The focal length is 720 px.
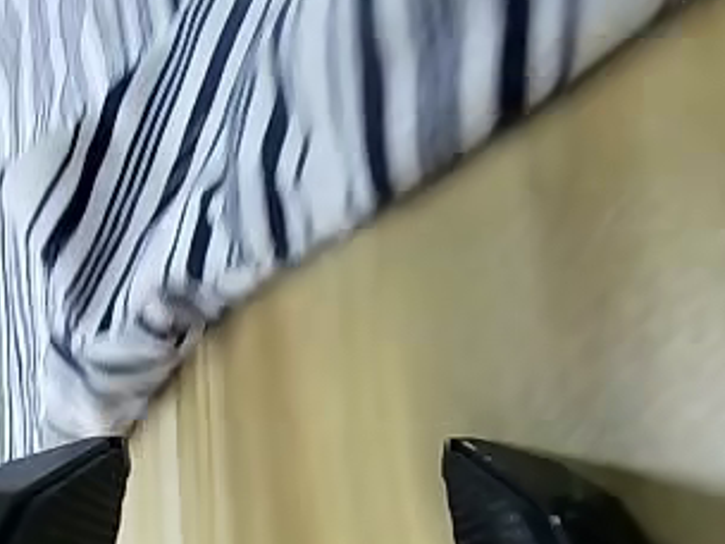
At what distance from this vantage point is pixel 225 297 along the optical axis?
14.4 centimetres

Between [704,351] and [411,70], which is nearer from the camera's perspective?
[704,351]

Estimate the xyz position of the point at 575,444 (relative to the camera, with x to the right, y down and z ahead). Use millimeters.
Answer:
(25, 20, 84)

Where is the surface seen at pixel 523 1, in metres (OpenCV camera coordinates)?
(0.018, -0.030, 0.092)

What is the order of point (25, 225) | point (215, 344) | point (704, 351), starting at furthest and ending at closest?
point (25, 225) → point (215, 344) → point (704, 351)

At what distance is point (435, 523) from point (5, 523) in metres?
0.060

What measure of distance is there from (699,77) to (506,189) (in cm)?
2.4

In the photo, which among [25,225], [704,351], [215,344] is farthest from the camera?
[25,225]

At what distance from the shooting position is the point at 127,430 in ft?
0.555

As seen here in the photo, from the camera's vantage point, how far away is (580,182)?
9.0 cm

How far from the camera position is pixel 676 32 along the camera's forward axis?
0.277ft

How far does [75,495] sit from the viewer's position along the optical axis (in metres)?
0.076

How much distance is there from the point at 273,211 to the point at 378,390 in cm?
3.9

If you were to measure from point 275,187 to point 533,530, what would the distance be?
80 millimetres

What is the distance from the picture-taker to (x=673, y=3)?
0.277 ft

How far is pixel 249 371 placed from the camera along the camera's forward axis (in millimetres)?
139

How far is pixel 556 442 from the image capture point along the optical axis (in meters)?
0.086

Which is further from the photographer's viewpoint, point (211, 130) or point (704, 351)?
point (211, 130)

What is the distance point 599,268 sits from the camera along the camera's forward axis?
0.087 metres

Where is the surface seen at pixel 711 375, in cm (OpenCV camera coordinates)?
(3.5, 1.1, 7.6)

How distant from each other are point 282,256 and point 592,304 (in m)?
0.061

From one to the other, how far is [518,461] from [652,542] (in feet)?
0.062

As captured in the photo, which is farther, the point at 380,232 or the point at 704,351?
the point at 380,232
